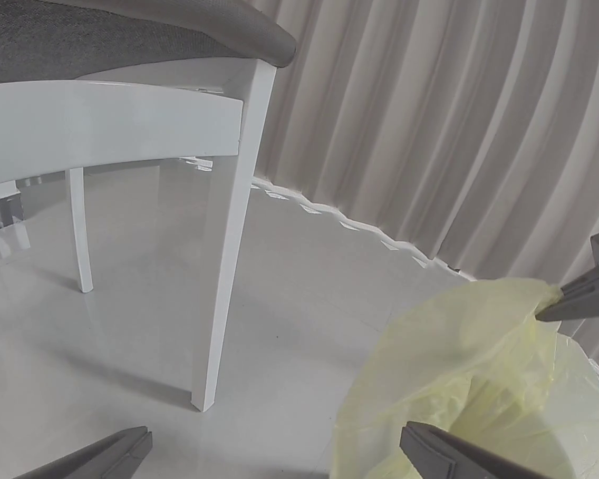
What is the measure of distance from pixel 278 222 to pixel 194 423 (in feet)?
2.93

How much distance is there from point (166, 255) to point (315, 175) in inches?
36.83

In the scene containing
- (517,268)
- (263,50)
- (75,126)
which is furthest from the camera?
(517,268)

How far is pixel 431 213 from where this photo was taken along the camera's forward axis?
4.068ft

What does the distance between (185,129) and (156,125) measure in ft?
0.07

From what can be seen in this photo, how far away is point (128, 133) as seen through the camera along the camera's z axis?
123mm

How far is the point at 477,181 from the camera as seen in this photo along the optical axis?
1129mm

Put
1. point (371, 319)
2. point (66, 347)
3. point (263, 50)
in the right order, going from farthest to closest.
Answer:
point (371, 319), point (66, 347), point (263, 50)

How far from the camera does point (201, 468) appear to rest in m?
0.26

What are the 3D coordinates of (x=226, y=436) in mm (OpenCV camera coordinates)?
(-100, 279, 316)

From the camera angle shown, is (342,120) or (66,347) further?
(342,120)

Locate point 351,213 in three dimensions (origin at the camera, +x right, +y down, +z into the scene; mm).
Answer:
(258, -130, 1379)

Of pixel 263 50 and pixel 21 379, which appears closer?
pixel 263 50

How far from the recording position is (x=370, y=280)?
2.971 ft

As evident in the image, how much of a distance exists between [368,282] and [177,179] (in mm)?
1052

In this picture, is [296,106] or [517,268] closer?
[517,268]

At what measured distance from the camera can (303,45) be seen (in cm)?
128.9

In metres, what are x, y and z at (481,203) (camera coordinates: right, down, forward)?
(0.809, -0.189, 1.130)

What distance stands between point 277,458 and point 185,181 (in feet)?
4.30

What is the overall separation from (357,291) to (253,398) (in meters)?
0.50

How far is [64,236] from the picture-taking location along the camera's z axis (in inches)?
24.76

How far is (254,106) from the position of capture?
0.20m

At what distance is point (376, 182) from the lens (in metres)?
1.31
